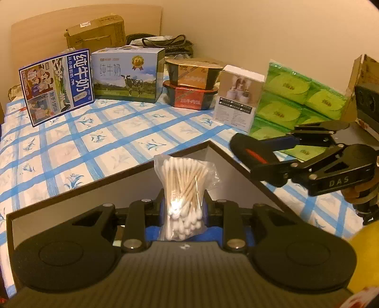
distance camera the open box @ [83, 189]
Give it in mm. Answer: 194 millimetres
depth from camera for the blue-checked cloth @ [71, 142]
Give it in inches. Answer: 16.9 inches
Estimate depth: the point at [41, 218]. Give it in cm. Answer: 16.5 centimetres
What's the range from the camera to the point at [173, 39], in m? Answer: 1.191 metres
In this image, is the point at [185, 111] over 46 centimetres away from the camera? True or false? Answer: true
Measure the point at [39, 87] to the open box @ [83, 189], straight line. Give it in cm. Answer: 50.9 centimetres
